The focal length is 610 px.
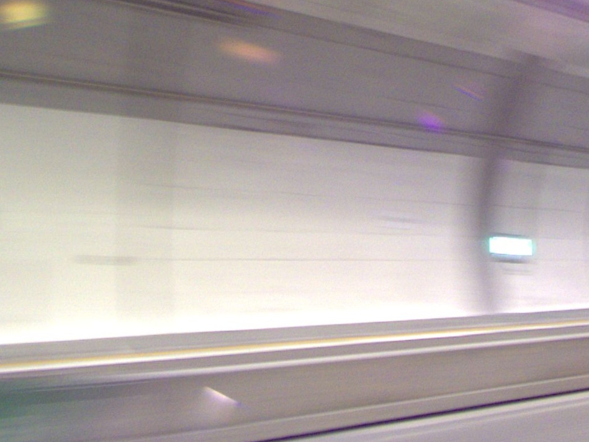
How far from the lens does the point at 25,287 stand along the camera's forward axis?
8358 mm

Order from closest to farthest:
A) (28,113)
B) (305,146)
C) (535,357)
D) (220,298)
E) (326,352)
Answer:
(535,357) < (326,352) < (28,113) < (220,298) < (305,146)

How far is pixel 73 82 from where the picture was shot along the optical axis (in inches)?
329

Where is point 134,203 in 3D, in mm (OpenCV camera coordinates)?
(-2267, -237, 9049)

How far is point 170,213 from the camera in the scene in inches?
365

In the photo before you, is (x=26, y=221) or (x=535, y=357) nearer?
(x=535, y=357)

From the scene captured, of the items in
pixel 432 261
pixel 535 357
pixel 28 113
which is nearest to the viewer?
pixel 535 357

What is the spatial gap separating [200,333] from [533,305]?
7.00 m

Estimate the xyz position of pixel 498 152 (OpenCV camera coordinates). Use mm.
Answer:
(4000, -1296, 11693)

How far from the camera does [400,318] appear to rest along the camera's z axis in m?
10.6

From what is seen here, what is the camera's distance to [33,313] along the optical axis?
8.31 m

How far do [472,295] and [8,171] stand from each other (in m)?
8.07

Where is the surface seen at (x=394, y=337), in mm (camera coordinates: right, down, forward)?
(1501, 1677, 8993)

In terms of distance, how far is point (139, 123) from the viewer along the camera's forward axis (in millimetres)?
8892

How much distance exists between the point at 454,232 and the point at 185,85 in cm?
572

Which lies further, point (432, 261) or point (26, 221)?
point (432, 261)

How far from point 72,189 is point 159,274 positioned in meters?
1.62

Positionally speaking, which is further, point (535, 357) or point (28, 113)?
point (28, 113)

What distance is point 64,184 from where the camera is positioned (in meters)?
8.64

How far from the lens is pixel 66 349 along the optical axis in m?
7.68

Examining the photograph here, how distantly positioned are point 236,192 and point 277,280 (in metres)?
1.49

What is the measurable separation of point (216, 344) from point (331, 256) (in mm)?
2833

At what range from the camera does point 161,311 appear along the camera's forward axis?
897 centimetres
